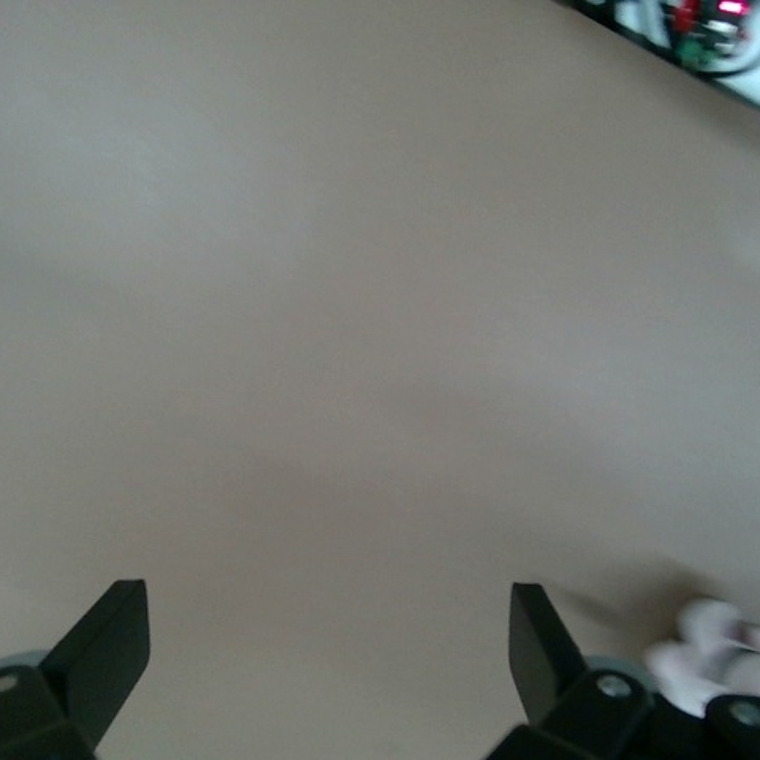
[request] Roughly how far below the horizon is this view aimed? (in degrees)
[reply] 80
